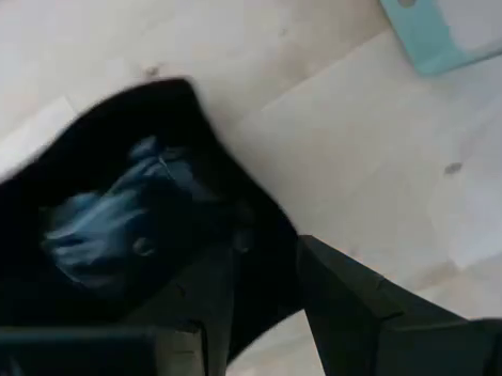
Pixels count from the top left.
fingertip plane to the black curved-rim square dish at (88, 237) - 2.2 centimeters.
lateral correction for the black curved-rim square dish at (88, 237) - Left.
